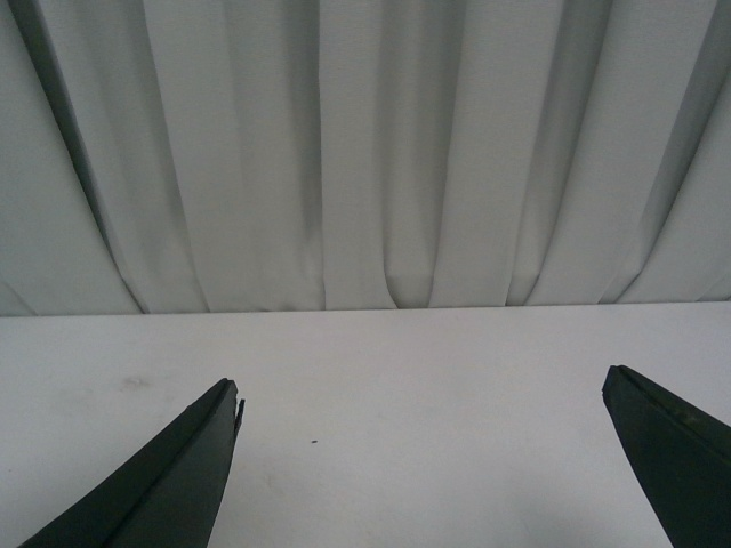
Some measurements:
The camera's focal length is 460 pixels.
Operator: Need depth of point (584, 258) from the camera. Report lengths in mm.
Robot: 523 millimeters.
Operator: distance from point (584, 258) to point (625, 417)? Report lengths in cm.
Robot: 47.6 centimeters.
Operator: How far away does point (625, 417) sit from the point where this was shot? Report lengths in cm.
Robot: 9.4 centimeters.
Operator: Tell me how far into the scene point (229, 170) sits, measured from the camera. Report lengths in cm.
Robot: 44.0 centimeters.
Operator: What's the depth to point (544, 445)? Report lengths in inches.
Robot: 15.7 inches.
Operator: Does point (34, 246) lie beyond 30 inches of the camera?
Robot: No.
